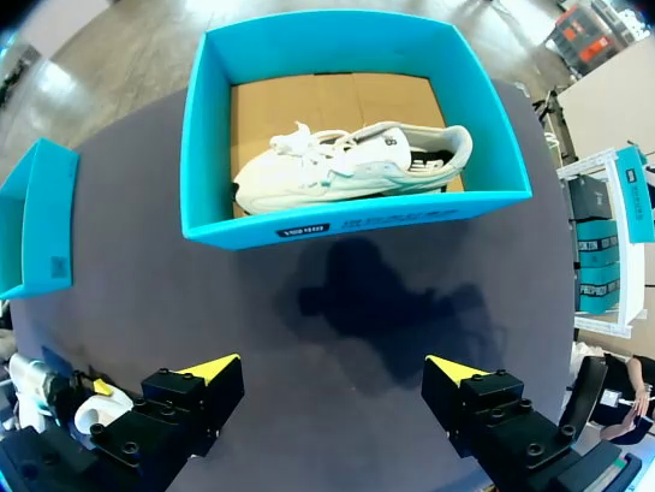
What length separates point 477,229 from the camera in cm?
35.7

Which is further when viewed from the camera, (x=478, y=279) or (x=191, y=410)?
(x=478, y=279)

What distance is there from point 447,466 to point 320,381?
343mm

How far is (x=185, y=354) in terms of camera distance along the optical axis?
0.322m

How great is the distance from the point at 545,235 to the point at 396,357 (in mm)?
384

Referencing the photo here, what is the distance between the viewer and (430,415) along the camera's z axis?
326 millimetres

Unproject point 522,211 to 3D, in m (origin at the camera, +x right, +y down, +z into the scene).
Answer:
(0.358, -0.074, 0.365)

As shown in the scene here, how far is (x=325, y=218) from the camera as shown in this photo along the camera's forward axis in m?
0.229

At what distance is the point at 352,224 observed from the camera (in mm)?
287

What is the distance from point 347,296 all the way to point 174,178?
1.080 ft

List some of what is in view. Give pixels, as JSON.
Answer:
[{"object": "turquoise shoebox", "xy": [353, 219]}]

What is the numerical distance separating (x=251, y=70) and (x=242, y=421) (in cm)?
56.5

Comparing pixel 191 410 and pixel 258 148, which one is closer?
pixel 191 410

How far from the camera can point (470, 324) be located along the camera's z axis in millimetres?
342

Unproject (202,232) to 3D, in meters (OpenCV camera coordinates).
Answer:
(-0.107, -0.013, 0.199)

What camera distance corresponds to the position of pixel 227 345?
327mm

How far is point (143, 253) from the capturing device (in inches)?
13.13

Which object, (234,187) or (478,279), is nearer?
(234,187)
